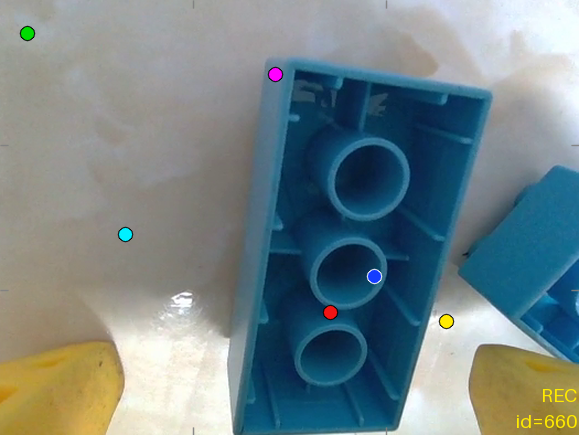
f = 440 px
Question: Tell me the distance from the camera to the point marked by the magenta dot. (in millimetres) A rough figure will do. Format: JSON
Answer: {"estimate_mm": 66}

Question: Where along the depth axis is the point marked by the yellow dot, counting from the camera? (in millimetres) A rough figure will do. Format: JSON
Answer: {"estimate_mm": 109}

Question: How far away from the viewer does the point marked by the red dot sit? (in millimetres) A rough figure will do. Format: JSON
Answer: {"estimate_mm": 81}

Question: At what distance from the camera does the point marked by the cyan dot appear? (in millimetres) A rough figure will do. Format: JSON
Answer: {"estimate_mm": 85}

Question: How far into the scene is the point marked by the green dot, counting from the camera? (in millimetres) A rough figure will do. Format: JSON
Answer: {"estimate_mm": 70}

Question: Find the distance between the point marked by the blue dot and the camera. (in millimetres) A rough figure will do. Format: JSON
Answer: {"estimate_mm": 78}

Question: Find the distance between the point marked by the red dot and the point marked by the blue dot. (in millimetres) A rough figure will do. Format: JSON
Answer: {"estimate_mm": 11}

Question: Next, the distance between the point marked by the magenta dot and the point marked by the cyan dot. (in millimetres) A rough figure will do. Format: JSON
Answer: {"estimate_mm": 43}

